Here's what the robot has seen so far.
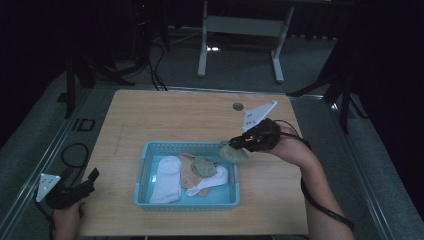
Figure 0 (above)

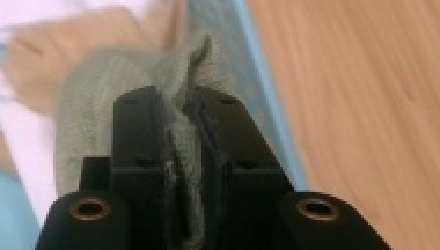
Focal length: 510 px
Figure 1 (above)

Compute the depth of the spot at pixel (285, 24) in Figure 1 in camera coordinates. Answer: About 38.4 centimetres.
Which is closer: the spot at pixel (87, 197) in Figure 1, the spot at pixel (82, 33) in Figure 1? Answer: The spot at pixel (87, 197) in Figure 1.
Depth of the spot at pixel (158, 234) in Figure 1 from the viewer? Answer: About 8.0 centimetres.
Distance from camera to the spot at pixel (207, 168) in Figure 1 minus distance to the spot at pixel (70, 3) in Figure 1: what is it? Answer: About -23.7 centimetres.
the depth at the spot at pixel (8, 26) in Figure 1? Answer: About 31.1 centimetres.
